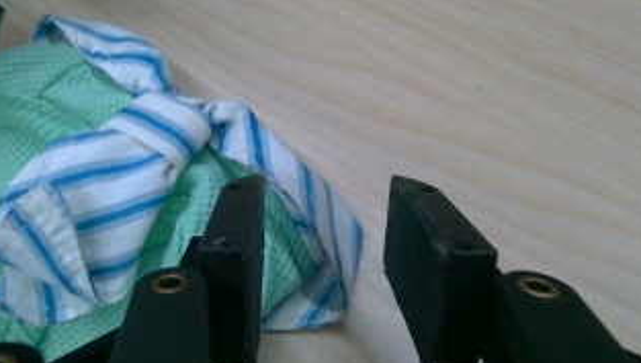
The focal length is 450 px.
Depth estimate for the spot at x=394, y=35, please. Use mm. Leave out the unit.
199
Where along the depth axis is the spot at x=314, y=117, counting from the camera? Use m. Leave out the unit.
0.176
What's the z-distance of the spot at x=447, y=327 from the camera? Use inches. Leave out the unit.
2.9
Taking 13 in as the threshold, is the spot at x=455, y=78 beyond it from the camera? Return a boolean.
False
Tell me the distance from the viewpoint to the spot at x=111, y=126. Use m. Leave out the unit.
0.128
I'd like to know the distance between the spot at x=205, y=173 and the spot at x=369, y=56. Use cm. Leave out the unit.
10.2
